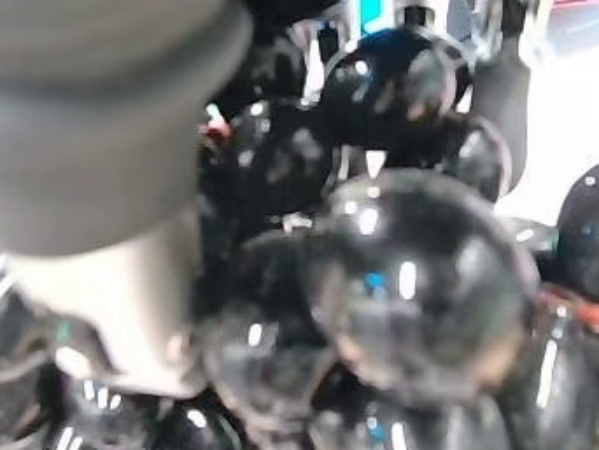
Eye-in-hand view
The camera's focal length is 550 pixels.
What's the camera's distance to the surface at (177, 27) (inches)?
3.5 inches
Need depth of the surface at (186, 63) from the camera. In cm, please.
9.6 centimeters
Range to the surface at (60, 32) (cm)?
7.9 centimeters
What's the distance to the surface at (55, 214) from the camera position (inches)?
4.5 inches
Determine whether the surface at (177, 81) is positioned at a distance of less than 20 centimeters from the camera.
yes
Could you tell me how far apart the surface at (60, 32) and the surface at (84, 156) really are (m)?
0.025 meters
